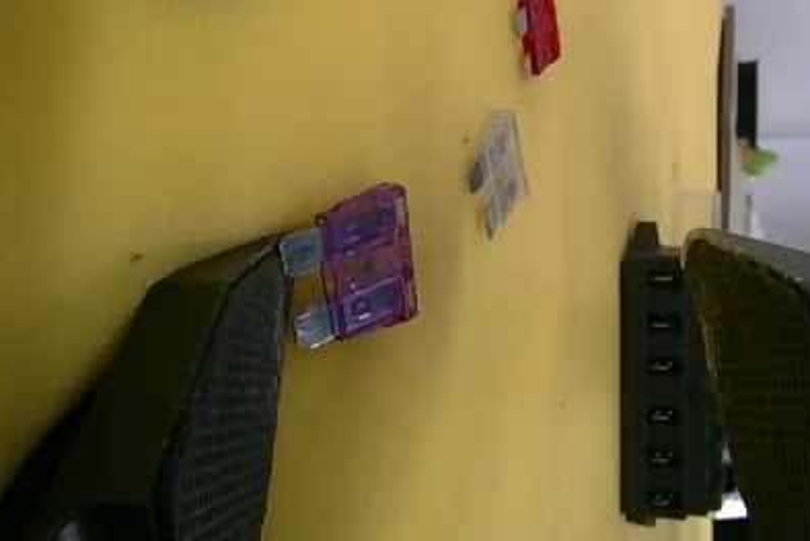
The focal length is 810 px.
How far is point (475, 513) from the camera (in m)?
0.143
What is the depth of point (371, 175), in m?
0.111
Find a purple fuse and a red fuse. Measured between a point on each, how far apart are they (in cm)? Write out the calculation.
Purple fuse: pixel (360, 247), depth: about 9.8 cm
Red fuse: pixel (535, 19), depth: about 17.1 cm
Offset across the image: about 5.5 cm
Depth offset = 17.1 - 9.8 = 7.3 cm
Total distance = sqrt(offset across the image^2 + depth offset^2) = sqrt(5.5^2 + 7.3^2) = 9.1 cm
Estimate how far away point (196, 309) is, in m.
0.071
